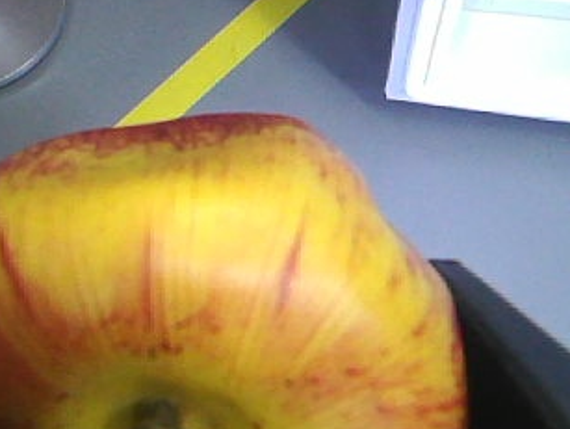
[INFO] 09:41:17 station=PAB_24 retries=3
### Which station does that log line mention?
PAB_24

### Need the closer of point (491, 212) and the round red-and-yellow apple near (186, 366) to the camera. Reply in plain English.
The round red-and-yellow apple near (186, 366), by the look of it.

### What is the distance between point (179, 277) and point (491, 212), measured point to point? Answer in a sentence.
That's roughly 110.0 centimetres.

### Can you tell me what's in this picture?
A red-and-yellow apple seen up close on a grey surface, with a yellow stripe, a white object, a rounded metallic item and a black part around it.

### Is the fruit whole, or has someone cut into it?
It looks whole, at least in the part that's visible.

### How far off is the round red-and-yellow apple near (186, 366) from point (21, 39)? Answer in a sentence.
My estimate is 119.8 centimetres.

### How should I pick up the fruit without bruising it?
Grip it gently around its sides.

